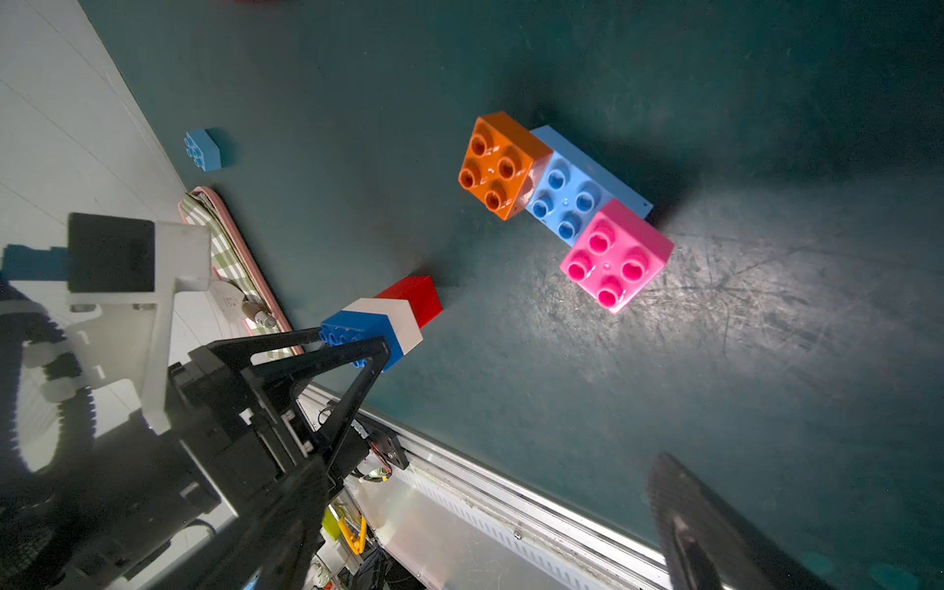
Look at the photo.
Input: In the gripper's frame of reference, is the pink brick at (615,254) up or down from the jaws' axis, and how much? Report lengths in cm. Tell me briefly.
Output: Move 4.0cm up.
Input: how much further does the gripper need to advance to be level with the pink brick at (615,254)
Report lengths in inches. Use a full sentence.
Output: Only counting the approach direction, the pink brick at (615,254) is forward of the fingertip plane by 2.5in.
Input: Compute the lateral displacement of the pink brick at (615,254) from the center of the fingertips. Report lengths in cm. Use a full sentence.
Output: I need to move sideways to line up with the pink brick at (615,254), and the move is 5.6cm to the right.
